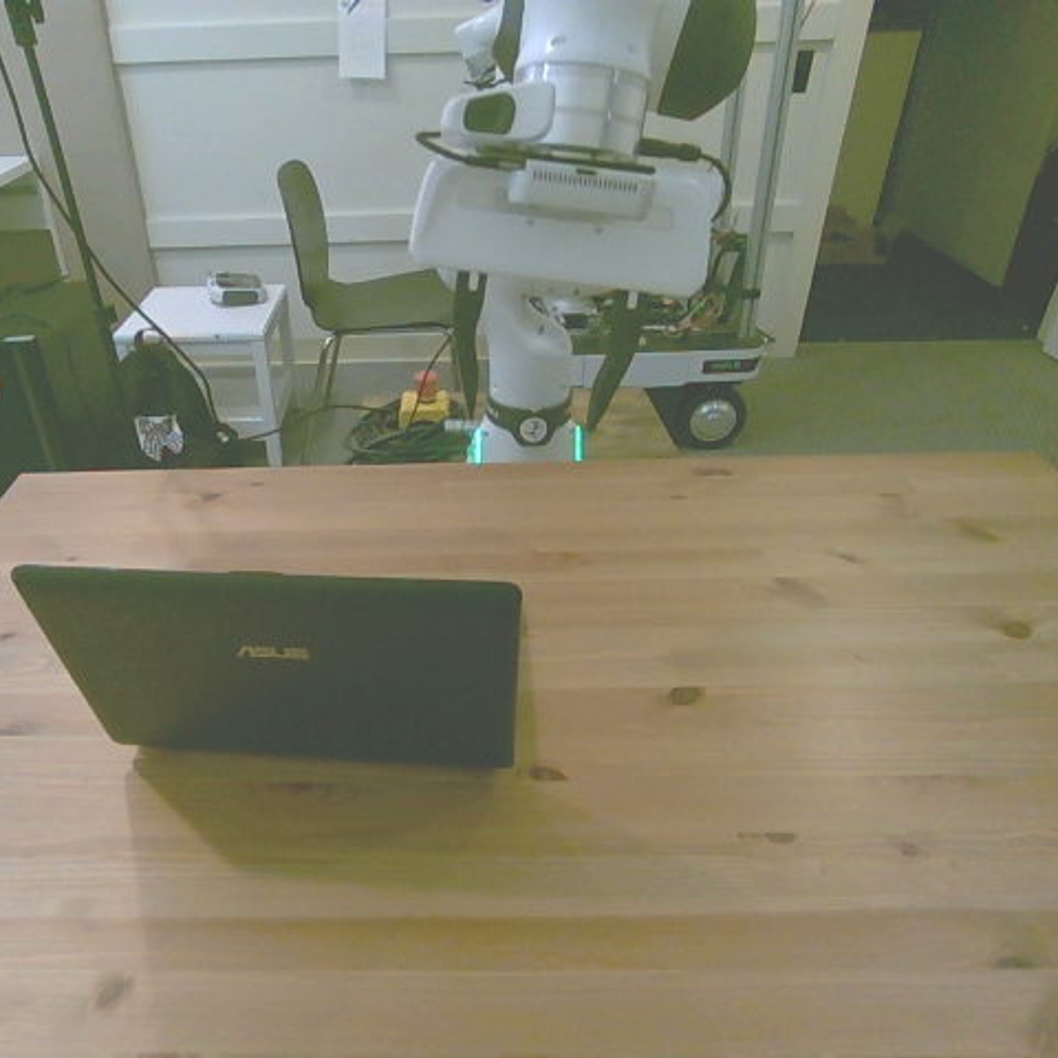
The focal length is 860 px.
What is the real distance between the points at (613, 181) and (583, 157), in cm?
3.0
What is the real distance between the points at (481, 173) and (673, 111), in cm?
18.1
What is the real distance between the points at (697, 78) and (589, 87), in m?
0.131
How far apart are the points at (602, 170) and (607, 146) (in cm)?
2.0
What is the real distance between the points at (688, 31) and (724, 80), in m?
0.043
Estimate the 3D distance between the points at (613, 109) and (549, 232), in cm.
8.1
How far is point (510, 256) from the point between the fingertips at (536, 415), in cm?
11.4
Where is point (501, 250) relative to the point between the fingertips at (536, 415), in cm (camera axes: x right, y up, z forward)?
-3.1, 10.3, -5.0
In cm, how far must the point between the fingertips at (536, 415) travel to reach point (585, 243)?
12.2
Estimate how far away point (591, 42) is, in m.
0.518
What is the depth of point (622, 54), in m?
0.521
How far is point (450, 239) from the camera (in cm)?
57.4
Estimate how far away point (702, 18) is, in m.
0.584
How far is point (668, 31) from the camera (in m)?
0.588
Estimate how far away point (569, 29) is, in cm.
52.0
